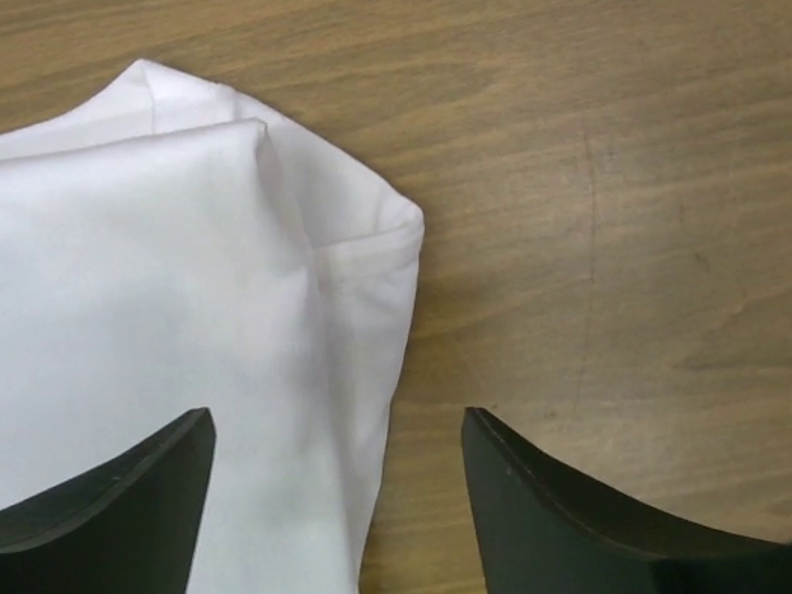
In the gripper's forward direction, the gap from the tips to the white cloth at <118, 265> measures 6.0 cm.
To line up with the white cloth at <118, 265>, the gripper must shift left.
